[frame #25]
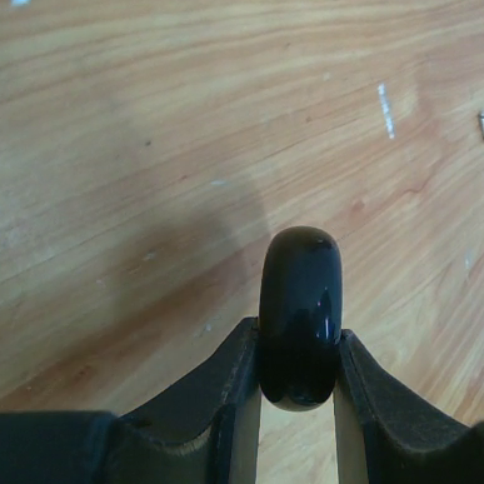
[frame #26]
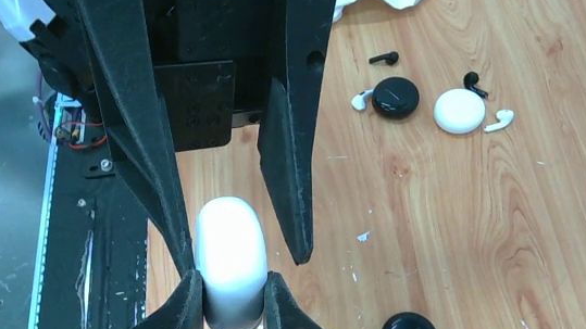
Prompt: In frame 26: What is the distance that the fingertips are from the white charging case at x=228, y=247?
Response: ~2.2 centimetres

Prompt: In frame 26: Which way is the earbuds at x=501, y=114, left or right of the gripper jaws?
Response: Right

